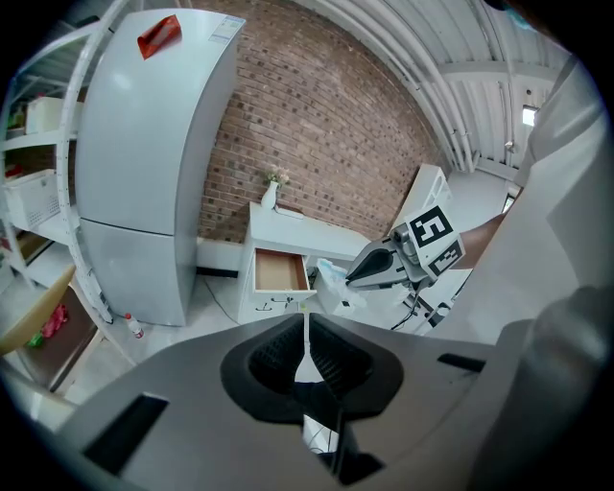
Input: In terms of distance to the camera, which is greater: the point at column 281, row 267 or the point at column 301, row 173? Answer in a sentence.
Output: Looking at the point at column 281, row 267 and the point at column 301, row 173, the one further back is the point at column 301, row 173.
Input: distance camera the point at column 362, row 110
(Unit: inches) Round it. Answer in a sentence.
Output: The point at column 362, row 110 is at a depth of 45 inches.
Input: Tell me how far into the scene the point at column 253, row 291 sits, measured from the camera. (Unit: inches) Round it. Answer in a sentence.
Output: The camera sees the point at column 253, row 291 at a depth of 25 inches.
